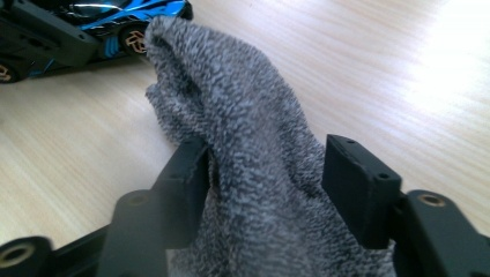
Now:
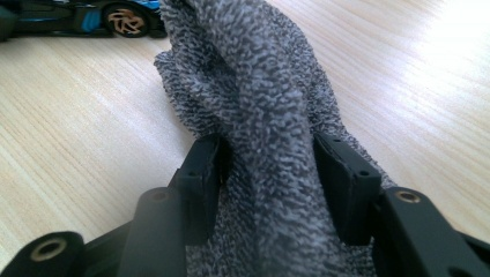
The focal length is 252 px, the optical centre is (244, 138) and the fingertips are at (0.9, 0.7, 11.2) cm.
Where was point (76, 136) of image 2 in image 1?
[84, 159]
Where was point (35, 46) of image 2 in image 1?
[52, 85]
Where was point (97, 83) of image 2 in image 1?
[101, 113]
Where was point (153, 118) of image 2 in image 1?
[147, 139]
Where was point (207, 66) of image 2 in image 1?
[186, 89]
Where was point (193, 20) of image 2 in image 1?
[172, 54]
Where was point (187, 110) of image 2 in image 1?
[172, 128]
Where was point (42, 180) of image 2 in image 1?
[56, 197]
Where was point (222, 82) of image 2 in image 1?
[197, 101]
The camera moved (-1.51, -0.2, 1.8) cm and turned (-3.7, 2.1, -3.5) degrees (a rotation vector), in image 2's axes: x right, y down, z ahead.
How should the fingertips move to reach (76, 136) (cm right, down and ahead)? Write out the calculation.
Same point in image 1: (84, 159)
Lens distortion: small
With the camera's turn undone = (84, 159) rotated by (3.7, -2.1, 3.5) degrees = (71, 133)
Parallax in x = 71 - 76 = -5 px, too small to triangulate
Depth: about 11.7 cm
Right of the camera = (x - centre x) * depth / focal length = (76 - 244) * 11.7 / 252 = -7.8 cm
Down from the camera = (y - centre y) * depth / focal length = (136 - 138) * 11.7 / 252 = -0.1 cm
Offset = (right, down, depth) - fingertips = (-7.8, -0.1, 11.7) - (0.9, 0.7, 11.2) = (-8.7, -0.8, 0.5) cm
Between the fingers? no
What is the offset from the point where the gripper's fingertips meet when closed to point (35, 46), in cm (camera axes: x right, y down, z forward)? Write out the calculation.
Same point in image 1: (52, 85)
Lens distortion: small
With the camera's turn undone = (52, 85) rotated by (3.7, -2.1, 3.5) degrees = (38, 53)
Parallax in y = 53 - 46 = 7 px, too small to triangulate
Depth: about 13.7 cm
Right of the camera = (x - centre x) * depth / focal length = (35 - 244) * 13.7 / 252 = -11.4 cm
Down from the camera = (y - centre y) * depth / focal length = (46 - 138) * 13.7 / 252 = -5.0 cm
Offset = (right, down, depth) - fingertips = (-11.4, -5.0, 13.7) - (0.9, 0.7, 11.2) = (-12.3, -5.7, 2.5) cm
Between the fingers? no
